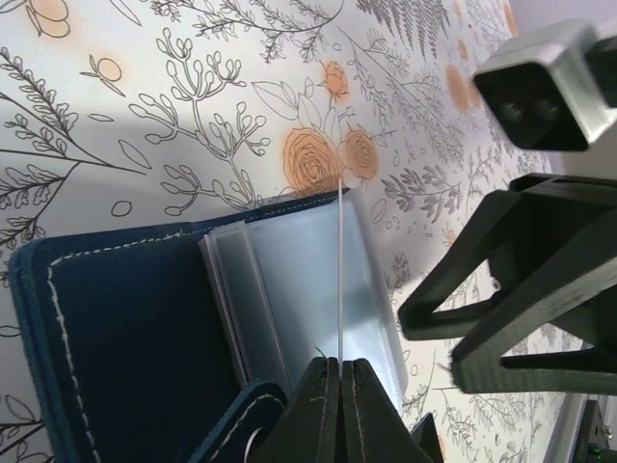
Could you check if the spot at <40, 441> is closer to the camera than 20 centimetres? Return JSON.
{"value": true}
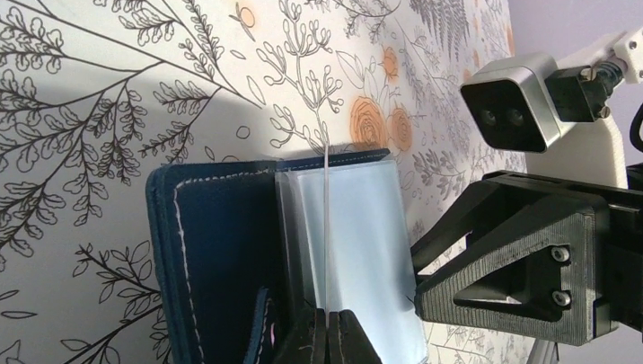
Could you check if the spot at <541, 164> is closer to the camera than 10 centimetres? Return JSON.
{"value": false}
